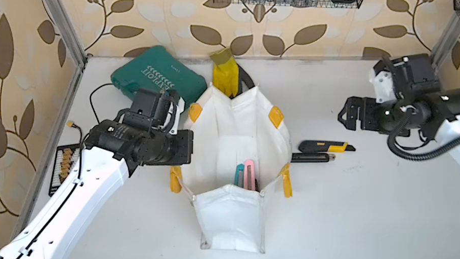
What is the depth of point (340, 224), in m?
0.917
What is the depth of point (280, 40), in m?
1.209
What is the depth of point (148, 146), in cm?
57.3
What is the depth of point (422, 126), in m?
0.583
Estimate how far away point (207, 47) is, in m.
1.228
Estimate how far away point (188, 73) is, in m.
1.143
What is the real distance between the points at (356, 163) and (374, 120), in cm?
31.1
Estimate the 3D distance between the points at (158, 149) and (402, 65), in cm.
44.5
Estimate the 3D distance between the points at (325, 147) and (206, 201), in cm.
41.2
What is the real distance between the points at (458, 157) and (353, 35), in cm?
71.7
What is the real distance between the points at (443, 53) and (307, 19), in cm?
46.7
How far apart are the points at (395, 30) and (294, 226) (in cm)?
69.4
